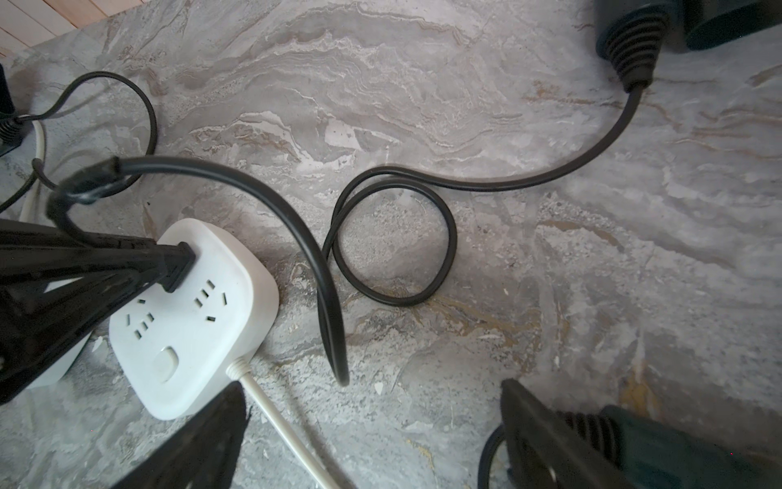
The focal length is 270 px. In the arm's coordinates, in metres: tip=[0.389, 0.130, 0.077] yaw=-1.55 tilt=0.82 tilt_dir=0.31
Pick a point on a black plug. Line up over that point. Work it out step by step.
Black plug: at (633, 24)
Spot straight below the gripper: (410, 373)
Error right in the picture ~ 0.127 m
Error up in the picture ~ 0.161 m
Picture right, in the arm's axes = (cos(yaw), sin(yaw)) = (cos(-1.55), sin(-1.55)) = (0.021, -1.000)
Picture up, in the arm's axes = (-sin(yaw), cos(yaw)) = (1.000, 0.021)
Move = error right * picture right + error up * picture up = 0.127 * (0.021, -1.000) + 0.161 * (1.000, 0.021) = (0.164, -0.124) m
New position = tip + move = (0.389, 0.130) + (0.164, -0.124) = (0.553, 0.006) m
Length of the move = sqrt(0.164**2 + (-0.124)**2) = 0.206 m
Lined up before the move (within 0.02 m)? 0.206 >= 0.02, so no
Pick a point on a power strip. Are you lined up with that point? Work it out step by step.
Power strip: at (177, 335)
Spot straight below the gripper: (410, 373)
Error right in the picture ~ -0.138 m
Error up in the picture ~ 0.018 m
Picture right, in the arm's axes = (cos(yaw), sin(yaw)) = (cos(-1.55), sin(-1.55)) = (0.021, -1.000)
Picture up, in the arm's axes = (-sin(yaw), cos(yaw)) = (1.000, 0.021)
Move = error right * picture right + error up * picture up = -0.138 * (0.021, -1.000) + 0.018 * (1.000, 0.021) = (0.015, 0.138) m
New position = tip + move = (0.389, 0.130) + (0.015, 0.138) = (0.404, 0.268) m
Length of the move = sqrt(0.015**2 + 0.138**2) = 0.139 m
Lined up (within 0.02 m)? 0.139 >= 0.02, so no
